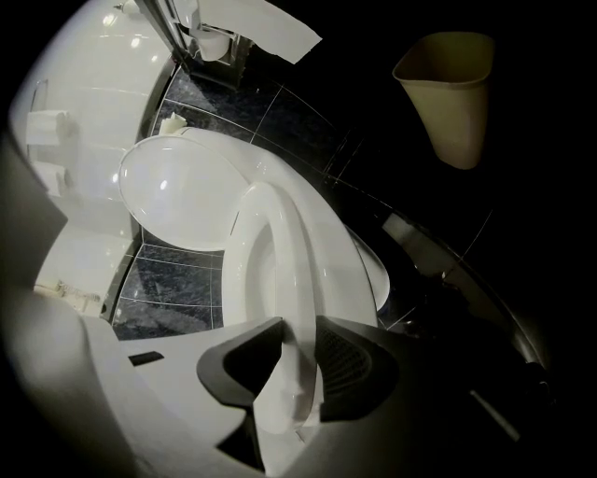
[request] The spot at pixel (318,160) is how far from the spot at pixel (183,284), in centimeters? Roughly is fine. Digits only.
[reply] 89
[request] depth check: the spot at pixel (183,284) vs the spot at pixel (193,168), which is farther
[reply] spot at pixel (183,284)
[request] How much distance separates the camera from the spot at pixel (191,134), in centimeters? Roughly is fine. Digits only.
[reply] 25
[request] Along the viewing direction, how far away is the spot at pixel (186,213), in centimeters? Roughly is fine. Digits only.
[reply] 36
